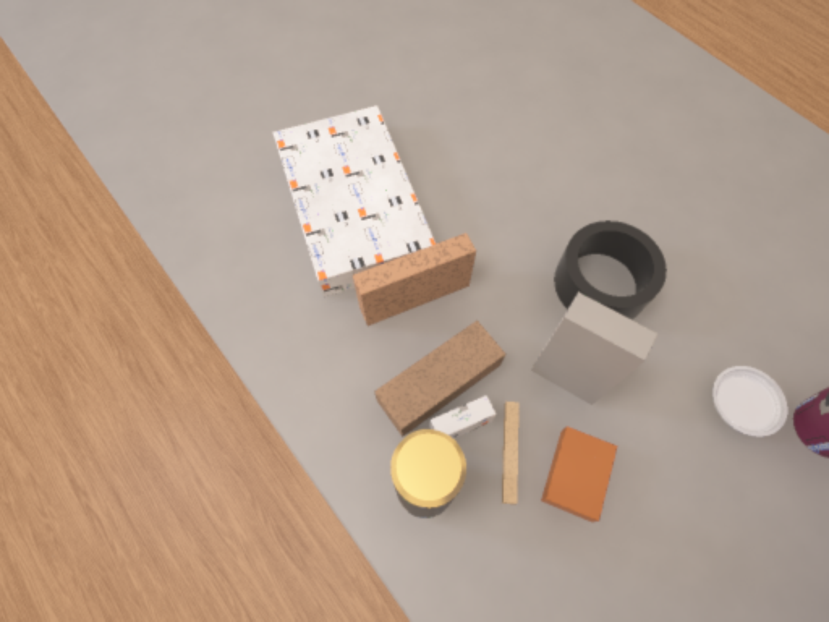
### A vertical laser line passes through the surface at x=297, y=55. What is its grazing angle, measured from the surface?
90 degrees

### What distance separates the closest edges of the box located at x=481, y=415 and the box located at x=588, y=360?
61mm

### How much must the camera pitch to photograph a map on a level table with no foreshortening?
25 degrees

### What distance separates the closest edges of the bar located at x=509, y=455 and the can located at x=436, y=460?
44mm

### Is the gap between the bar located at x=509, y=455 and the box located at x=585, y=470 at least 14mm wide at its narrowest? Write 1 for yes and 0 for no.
1

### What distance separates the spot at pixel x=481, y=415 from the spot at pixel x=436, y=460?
123mm

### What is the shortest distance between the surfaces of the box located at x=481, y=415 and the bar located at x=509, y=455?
12mm

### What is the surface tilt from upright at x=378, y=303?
0 degrees

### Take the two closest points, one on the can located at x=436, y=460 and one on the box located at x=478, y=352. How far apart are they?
24mm

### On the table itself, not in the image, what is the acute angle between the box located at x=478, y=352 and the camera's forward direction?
54 degrees

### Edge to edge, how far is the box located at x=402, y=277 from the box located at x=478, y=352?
51mm

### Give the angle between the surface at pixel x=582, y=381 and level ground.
90 degrees

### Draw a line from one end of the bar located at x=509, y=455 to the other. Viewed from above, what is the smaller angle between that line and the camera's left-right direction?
84 degrees

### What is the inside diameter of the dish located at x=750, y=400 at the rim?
63mm

